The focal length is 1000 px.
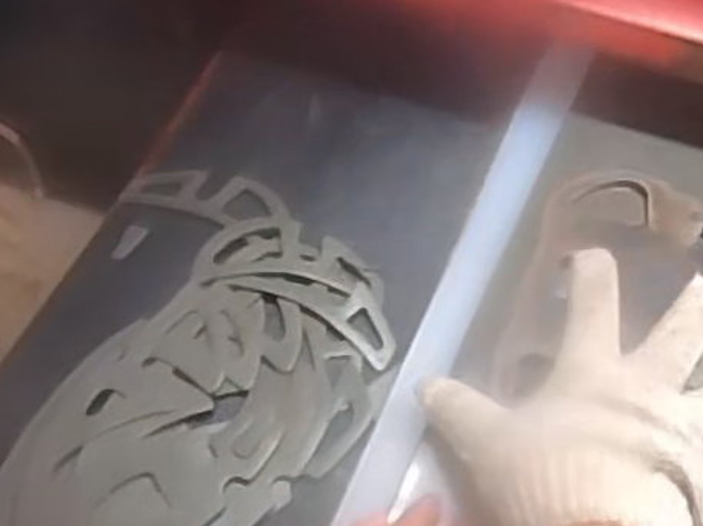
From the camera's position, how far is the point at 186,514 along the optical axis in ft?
1.649

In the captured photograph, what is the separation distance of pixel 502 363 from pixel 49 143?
62.7 cm

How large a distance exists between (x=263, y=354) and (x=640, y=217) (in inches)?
8.56

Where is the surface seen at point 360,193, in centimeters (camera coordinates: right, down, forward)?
(0.6, -4.3, 61.3)

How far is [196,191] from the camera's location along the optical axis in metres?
0.614

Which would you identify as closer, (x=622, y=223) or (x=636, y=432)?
(x=636, y=432)

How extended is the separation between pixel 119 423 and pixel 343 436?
11.9cm

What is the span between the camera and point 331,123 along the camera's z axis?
0.641 metres

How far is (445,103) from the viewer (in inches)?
28.95

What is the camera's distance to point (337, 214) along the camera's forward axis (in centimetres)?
60.5

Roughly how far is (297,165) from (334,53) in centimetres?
15.1

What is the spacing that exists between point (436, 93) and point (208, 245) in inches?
9.28

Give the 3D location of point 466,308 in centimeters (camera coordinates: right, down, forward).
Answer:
(6.2, 2.4, 53.7)

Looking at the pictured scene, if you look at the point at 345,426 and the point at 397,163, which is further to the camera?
the point at 397,163

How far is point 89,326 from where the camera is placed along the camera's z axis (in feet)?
1.863

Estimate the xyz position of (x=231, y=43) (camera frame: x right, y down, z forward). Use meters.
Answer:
(-0.087, -0.158, 0.730)

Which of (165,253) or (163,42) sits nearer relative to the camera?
(165,253)

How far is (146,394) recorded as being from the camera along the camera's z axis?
0.542 metres

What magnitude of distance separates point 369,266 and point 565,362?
0.167m

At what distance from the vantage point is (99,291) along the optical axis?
58.0 cm

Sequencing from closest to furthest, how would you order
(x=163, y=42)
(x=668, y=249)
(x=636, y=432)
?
(x=636, y=432), (x=668, y=249), (x=163, y=42)

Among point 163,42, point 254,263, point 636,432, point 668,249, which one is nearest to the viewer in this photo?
point 636,432

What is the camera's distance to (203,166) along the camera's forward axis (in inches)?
24.81
